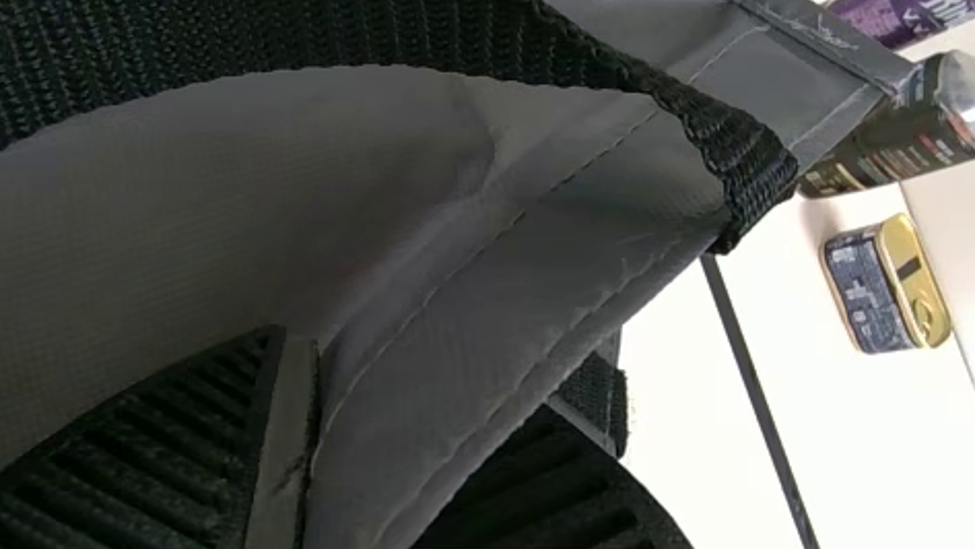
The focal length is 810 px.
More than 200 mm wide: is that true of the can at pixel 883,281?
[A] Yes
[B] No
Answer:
[B] No
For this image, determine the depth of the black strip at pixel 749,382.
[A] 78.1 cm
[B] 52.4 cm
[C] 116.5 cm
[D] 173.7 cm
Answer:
[B] 52.4 cm
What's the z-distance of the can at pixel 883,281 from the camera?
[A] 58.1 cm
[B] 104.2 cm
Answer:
[A] 58.1 cm
